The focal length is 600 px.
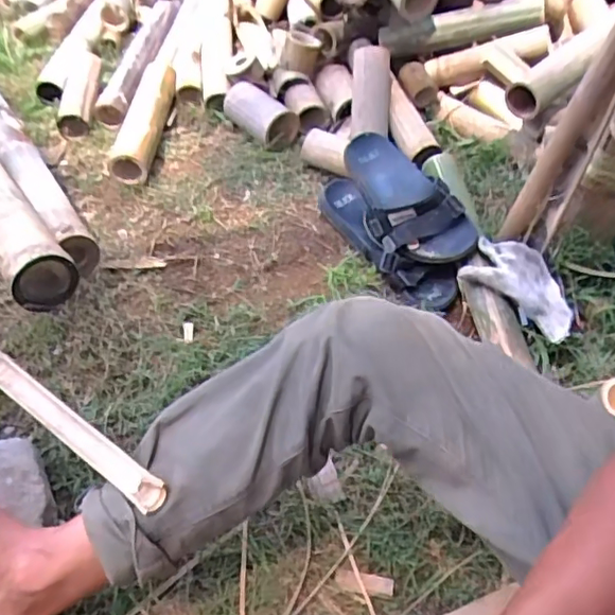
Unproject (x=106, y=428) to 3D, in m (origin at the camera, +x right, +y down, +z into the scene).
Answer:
(-0.264, 0.159, 0.788)

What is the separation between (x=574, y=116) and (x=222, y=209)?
54.5 cm

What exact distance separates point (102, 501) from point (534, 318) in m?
0.602

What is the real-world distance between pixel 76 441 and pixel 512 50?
0.995 meters

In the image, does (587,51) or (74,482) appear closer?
(74,482)

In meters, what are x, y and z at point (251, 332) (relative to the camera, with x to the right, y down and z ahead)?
(-0.080, 0.036, 0.867)

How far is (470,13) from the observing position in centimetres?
106.8

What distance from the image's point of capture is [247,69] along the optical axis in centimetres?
119.6

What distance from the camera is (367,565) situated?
70.6 centimetres

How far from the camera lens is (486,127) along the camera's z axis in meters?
1.076

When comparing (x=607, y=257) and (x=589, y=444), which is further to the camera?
(x=607, y=257)

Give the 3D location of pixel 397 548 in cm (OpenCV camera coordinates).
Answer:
(10.5, 28.3, 71.3)

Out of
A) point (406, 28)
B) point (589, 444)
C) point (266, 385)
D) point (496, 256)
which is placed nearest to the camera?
point (589, 444)

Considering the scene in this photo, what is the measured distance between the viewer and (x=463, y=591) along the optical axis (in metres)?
0.683

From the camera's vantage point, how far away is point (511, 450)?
1.573 ft

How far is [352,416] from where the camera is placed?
541 mm

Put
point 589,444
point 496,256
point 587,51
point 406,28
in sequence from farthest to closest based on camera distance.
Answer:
point 406,28
point 587,51
point 496,256
point 589,444

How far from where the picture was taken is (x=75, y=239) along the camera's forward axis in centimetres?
81.0

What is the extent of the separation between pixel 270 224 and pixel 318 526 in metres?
0.472

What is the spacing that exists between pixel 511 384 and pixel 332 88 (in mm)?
851

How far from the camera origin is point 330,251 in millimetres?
950

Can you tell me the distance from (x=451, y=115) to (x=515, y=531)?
84.9 cm

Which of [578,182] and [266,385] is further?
[578,182]
